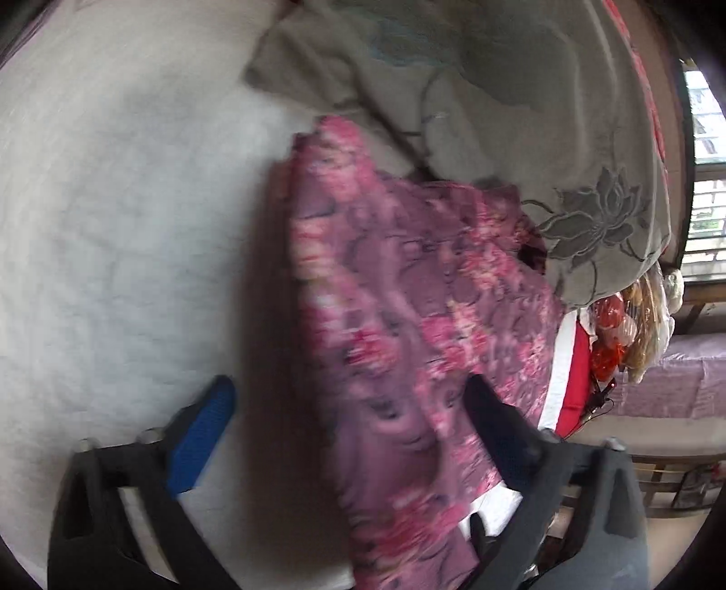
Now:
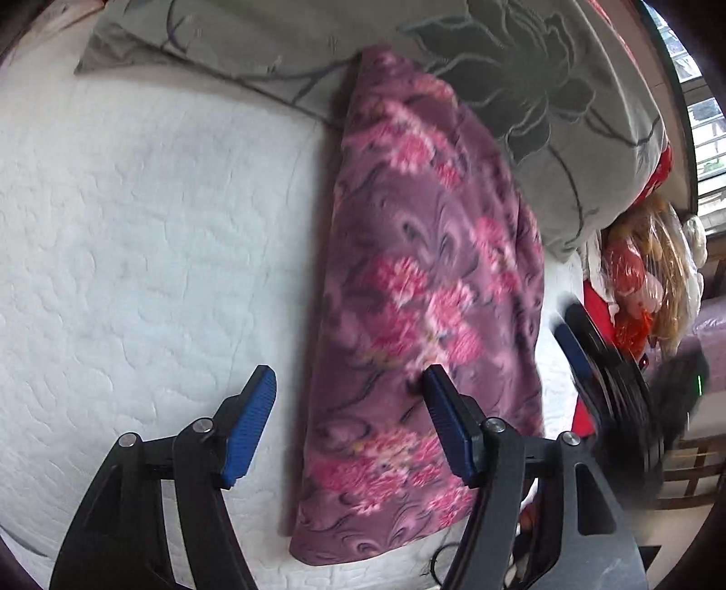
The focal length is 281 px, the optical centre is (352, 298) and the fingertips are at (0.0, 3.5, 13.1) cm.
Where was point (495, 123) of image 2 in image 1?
[572, 248]
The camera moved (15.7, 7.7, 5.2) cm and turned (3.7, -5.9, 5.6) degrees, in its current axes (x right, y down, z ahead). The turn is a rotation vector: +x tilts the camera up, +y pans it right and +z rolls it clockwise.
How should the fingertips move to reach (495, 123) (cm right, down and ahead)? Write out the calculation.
In image 1: (572, 248)
Lens distortion: too large to triangulate
Estimated depth ≈ 17.9 cm
Right of the camera ≈ 12.0 cm
Down from the camera ≈ -14.7 cm
From the fingertips = (right, down, depth) - fingertips = (12.0, -14.7, 17.9) - (0.0, 3.5, 13.1) = (12.0, -18.2, 4.8) cm
Would closing now pinch that exact spot? no
